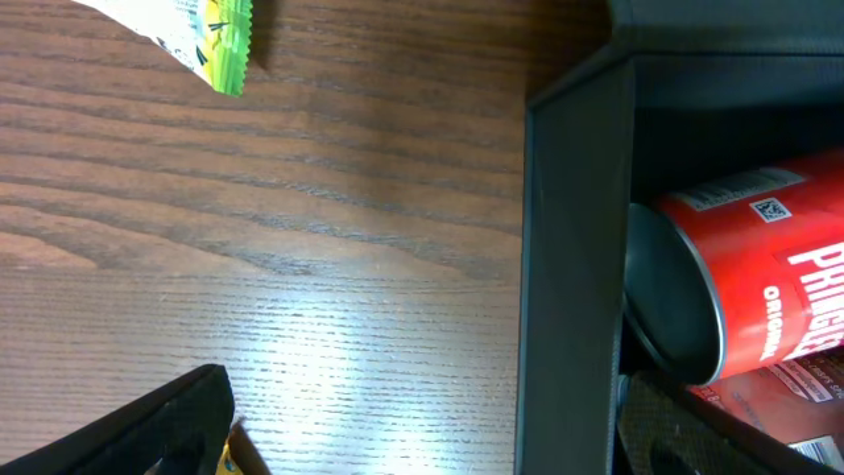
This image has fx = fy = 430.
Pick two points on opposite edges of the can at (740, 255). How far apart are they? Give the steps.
Physical span ≈ 6.2 cm
Endpoints: (719, 180), (772, 363)
Span in pixels = √((772 − 719)² + (363 − 180)²) = 191 px
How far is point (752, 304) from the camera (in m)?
0.124
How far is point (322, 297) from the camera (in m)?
0.191
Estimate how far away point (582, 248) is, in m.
0.132
